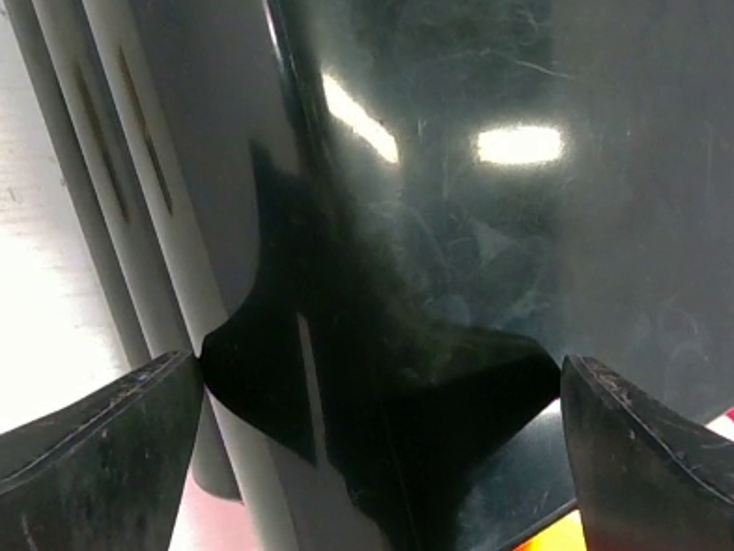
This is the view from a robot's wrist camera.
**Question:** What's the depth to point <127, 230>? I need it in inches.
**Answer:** around 6.8 inches

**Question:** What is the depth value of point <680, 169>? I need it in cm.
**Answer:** around 17.0 centimetres

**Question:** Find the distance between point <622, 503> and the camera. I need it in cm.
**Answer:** around 10.5 centimetres

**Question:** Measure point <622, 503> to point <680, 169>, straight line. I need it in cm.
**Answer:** around 9.4 centimetres

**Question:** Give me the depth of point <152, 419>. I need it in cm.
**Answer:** around 12.4 centimetres

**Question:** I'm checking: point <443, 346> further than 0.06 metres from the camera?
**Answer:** yes

